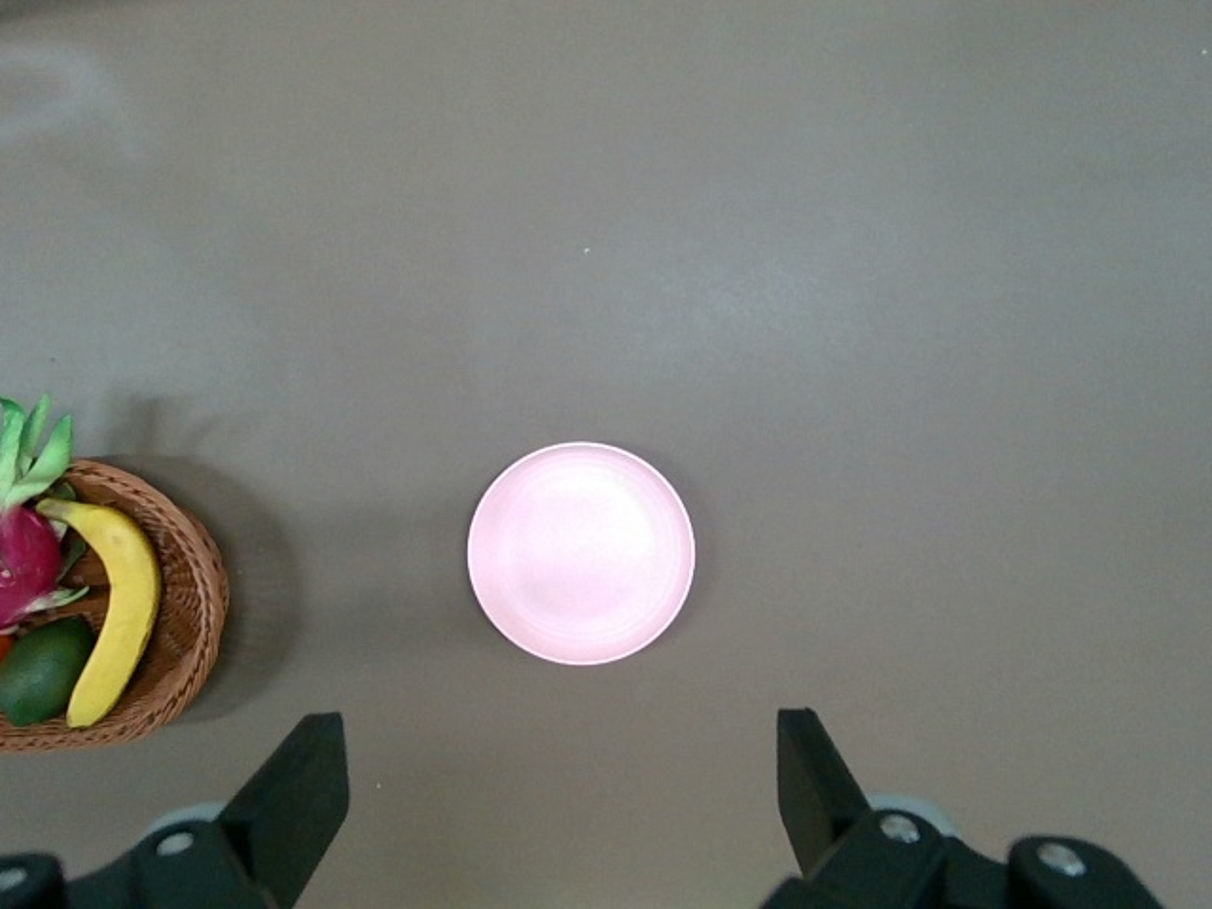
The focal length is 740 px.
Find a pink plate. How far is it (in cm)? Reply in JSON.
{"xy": [580, 552], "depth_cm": 65.7}
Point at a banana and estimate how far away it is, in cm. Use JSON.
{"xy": [118, 606], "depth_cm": 60.5}
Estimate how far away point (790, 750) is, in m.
0.137
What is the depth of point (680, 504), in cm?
64.1
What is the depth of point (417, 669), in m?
0.676
